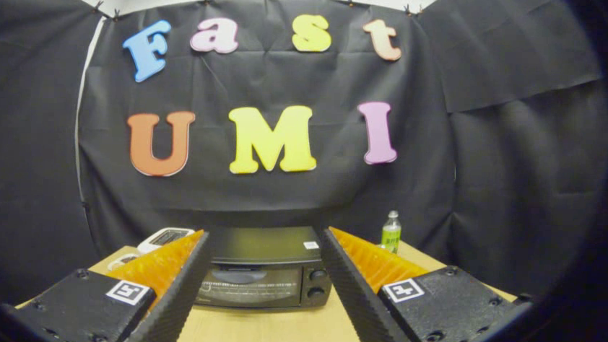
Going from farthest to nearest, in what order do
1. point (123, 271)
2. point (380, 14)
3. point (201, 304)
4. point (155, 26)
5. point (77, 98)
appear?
point (380, 14)
point (155, 26)
point (77, 98)
point (201, 304)
point (123, 271)

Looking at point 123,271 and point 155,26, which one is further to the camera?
point 155,26

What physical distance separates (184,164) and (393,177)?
927 mm

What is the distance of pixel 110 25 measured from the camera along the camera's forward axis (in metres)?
0.700

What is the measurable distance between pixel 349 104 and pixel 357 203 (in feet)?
1.671

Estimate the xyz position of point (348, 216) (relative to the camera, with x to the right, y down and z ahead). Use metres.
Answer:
(0.199, 0.231, 1.002)

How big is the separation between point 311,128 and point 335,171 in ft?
0.766

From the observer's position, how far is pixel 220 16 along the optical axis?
0.880m

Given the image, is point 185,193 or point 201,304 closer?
point 201,304

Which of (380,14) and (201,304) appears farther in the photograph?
(380,14)

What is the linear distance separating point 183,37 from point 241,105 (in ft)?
1.780

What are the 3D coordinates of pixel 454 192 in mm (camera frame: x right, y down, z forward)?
(825, 164, 1064)

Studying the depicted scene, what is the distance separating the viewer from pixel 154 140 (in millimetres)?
841

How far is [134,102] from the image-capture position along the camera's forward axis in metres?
0.814

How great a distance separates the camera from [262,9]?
917 mm

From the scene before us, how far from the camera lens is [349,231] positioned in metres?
1.003

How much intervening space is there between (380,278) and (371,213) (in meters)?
0.984

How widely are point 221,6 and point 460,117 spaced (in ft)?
4.728

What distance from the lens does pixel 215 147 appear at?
35.33 inches

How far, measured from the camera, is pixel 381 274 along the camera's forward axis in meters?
0.096

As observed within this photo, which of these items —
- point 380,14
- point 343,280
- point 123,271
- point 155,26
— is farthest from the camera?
point 380,14

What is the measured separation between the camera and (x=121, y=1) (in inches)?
29.33

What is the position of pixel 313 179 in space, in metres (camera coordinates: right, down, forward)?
(0.038, 0.040, 0.969)
